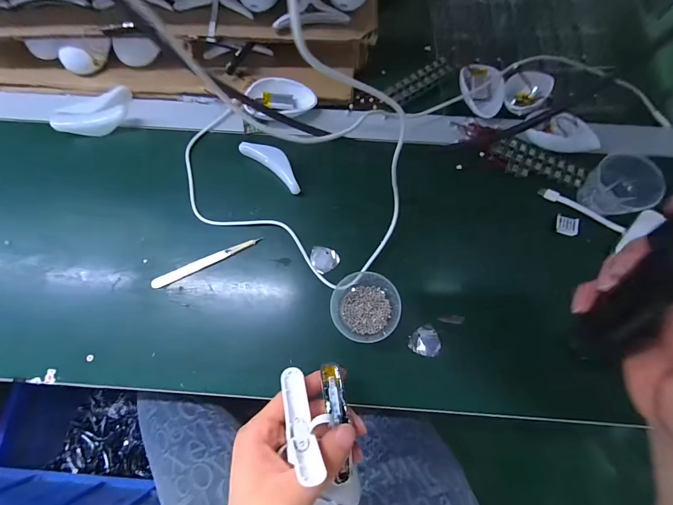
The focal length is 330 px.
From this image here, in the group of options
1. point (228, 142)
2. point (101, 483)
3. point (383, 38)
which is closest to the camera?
point (228, 142)

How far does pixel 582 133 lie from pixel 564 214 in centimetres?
9.4

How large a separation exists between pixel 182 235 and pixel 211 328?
0.359ft

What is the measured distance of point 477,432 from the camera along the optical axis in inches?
25.44

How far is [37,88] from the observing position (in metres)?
0.417

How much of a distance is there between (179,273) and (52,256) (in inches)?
5.87

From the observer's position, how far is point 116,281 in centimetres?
36.2

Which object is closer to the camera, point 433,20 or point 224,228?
point 224,228

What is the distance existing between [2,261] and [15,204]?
0.069 meters

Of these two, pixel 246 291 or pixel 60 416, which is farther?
pixel 60 416

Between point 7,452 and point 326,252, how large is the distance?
33.47 inches

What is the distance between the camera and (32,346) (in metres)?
0.344

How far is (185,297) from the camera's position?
358mm

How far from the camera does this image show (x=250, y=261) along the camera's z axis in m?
0.367

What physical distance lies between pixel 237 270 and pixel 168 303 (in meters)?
0.080

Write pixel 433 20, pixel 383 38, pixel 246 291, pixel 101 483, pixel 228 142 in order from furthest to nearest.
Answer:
pixel 383 38, pixel 101 483, pixel 433 20, pixel 228 142, pixel 246 291

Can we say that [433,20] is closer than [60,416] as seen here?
Yes

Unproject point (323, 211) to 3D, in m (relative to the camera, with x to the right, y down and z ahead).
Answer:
(-0.015, -0.047, 0.381)

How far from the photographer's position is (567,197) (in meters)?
0.379

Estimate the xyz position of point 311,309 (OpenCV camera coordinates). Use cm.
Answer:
(-2.6, 6.1, 34.8)

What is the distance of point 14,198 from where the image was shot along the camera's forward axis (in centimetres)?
38.8

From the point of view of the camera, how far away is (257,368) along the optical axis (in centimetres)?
34.2

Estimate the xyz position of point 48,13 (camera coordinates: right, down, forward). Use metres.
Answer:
(-0.325, -0.270, 0.372)
